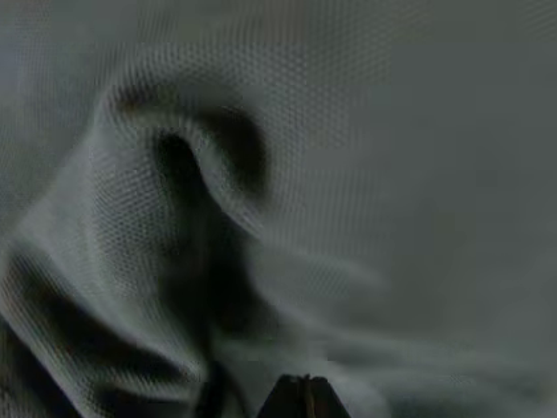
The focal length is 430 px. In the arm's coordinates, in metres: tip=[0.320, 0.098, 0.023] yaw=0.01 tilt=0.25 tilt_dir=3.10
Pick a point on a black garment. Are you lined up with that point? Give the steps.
Black garment: at (280, 199)
Spot straight below the gripper: (328, 322)
Error right in the image: about -0.012 m
Error up in the image: about 0.035 m
Image right, in the arm's axes = (cos(yaw), sin(yaw)) = (cos(0.01), sin(0.01)) = (1.000, 0.010)
Image up, in the arm's axes = (-sin(yaw), cos(yaw)) = (-0.010, 1.000)
Move = error right * image right + error up * image up = -0.012 * (1.000, 0.010) + 0.035 * (-0.010, 1.000) = (-0.012, 0.035) m
New position = tip + move = (0.320, 0.098) + (-0.012, 0.035) = (0.308, 0.133) m
Distance to move = sqrt((-0.012)^2 + 0.035^2) = 0.037 m
Lined up (within 0.02 m)? 0.037 >= 0.02, so no
